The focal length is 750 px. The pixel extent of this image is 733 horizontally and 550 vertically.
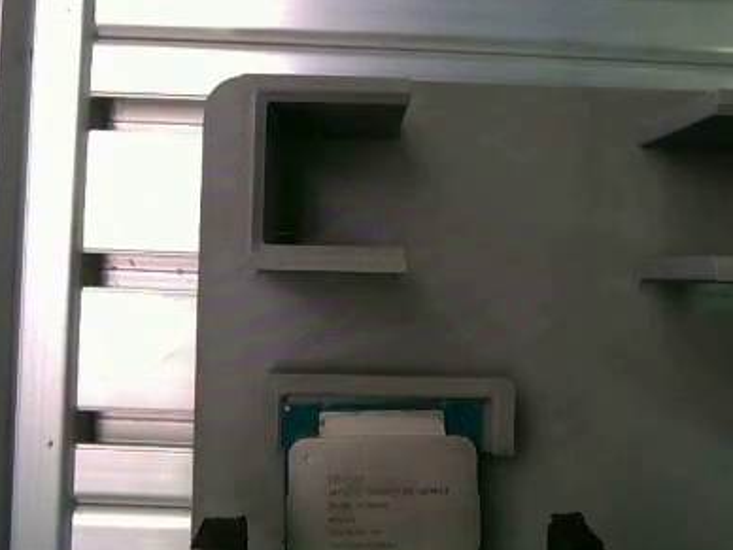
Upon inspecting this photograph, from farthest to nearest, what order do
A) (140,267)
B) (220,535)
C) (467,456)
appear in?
1. (140,267)
2. (467,456)
3. (220,535)

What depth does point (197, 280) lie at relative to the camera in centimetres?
18.3

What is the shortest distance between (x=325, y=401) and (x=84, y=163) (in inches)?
3.41

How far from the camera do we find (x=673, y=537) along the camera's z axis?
0.618 feet

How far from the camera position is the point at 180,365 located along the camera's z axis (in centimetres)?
19.0

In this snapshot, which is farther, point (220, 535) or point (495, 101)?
point (495, 101)

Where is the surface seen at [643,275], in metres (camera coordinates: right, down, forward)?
(0.068, 0.000, 0.185)

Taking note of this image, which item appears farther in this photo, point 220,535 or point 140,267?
point 140,267

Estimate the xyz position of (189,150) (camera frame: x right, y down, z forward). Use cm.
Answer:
(-4.5, -3.2, 18.9)

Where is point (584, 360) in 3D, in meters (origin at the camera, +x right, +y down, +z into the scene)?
(0.054, 0.021, 0.187)

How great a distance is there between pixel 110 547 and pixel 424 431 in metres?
0.087

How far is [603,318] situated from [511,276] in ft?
0.083

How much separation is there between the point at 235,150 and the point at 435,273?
0.188 feet

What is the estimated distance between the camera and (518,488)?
7.34 inches

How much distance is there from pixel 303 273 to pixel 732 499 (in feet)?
0.395

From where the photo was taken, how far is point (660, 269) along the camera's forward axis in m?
0.176

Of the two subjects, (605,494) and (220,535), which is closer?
(220,535)

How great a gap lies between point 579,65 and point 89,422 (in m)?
0.156

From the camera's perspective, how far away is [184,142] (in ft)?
0.620

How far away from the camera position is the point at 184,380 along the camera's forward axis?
0.623ft

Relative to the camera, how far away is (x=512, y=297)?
186mm

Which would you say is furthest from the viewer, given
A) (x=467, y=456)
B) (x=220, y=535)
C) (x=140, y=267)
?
(x=140, y=267)

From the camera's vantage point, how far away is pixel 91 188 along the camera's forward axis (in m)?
0.189
